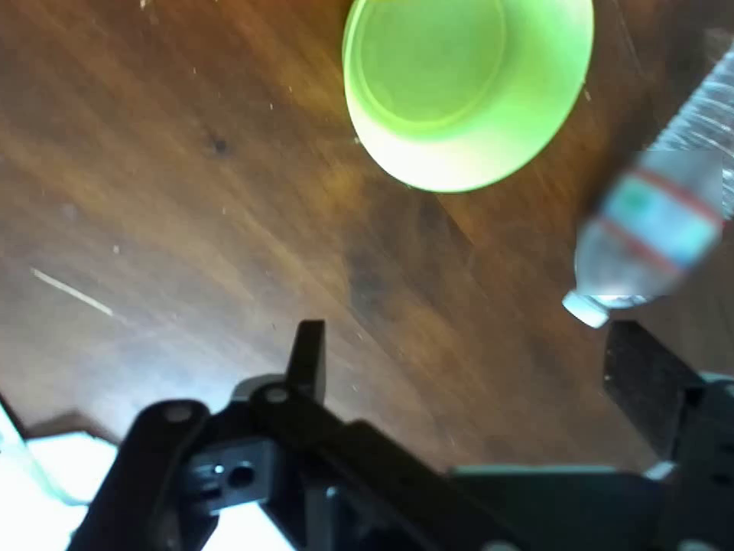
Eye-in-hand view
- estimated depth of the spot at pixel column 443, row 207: 35.2 cm
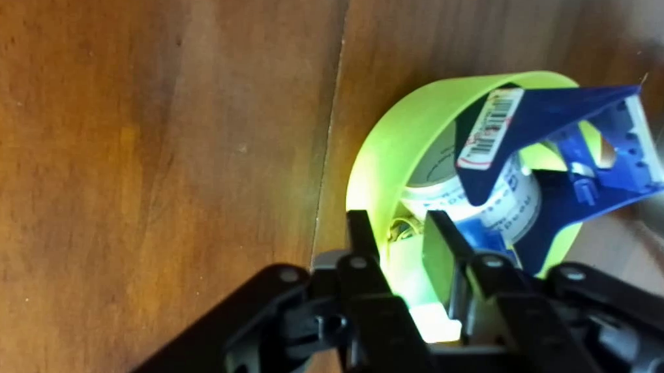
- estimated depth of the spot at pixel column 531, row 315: 9.9 cm
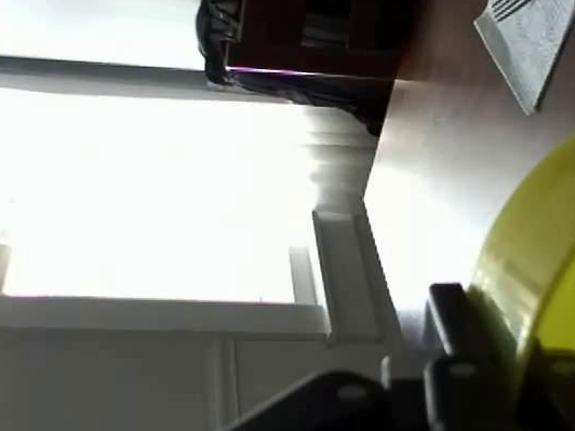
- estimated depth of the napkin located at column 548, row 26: 59.4 cm
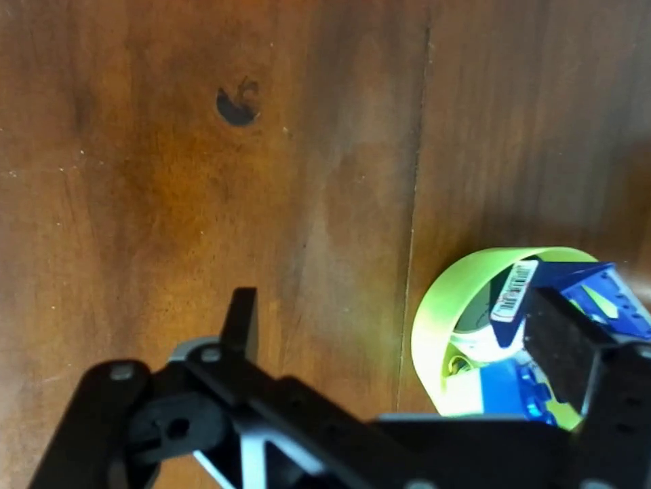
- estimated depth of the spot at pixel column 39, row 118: 19.7 cm
